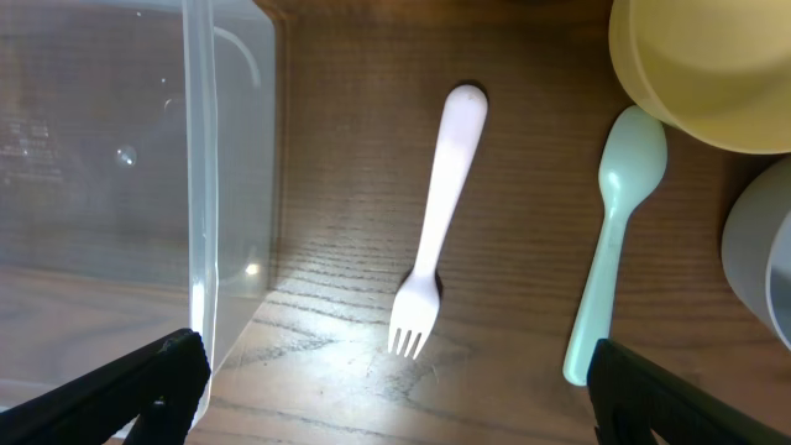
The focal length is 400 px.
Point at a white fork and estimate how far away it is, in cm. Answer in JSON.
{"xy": [415, 304], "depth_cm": 22.6}
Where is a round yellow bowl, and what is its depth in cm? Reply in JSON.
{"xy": [698, 50], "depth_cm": 19.6}
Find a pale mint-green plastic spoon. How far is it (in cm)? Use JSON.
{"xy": [633, 165], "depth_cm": 20.2}
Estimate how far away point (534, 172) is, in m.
0.214
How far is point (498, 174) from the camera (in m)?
0.215
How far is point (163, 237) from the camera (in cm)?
23.6
